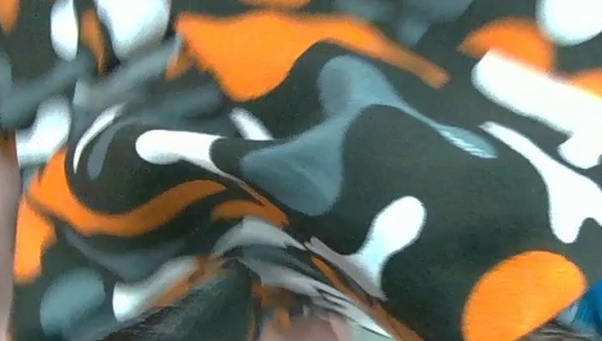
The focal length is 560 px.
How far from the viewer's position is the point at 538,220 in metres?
0.106

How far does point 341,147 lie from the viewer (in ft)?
0.375

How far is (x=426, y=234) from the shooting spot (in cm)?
10.8

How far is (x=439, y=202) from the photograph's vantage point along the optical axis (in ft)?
0.355

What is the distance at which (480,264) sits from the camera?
0.105 metres

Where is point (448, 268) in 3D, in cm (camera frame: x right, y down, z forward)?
(2.9, 1.9, 10.6)

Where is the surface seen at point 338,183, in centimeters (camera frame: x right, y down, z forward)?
(0.8, 0.3, 11.3)

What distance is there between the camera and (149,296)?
0.510 feet

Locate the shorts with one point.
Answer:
(418, 128)

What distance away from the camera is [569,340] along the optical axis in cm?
8.5

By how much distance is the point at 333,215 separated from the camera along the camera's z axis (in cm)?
11.3
